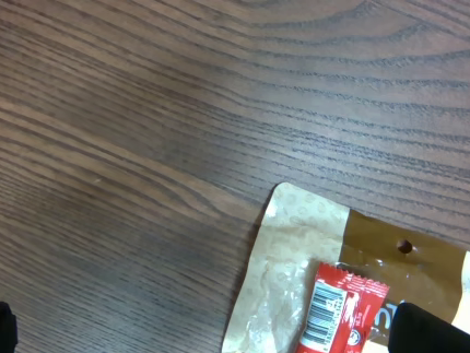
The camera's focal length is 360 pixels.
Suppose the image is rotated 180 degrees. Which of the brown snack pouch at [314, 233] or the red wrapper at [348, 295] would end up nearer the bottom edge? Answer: the brown snack pouch
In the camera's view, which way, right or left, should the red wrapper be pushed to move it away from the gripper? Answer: right
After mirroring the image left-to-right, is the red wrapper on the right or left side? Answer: left
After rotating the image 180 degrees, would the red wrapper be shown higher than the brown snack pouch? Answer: yes
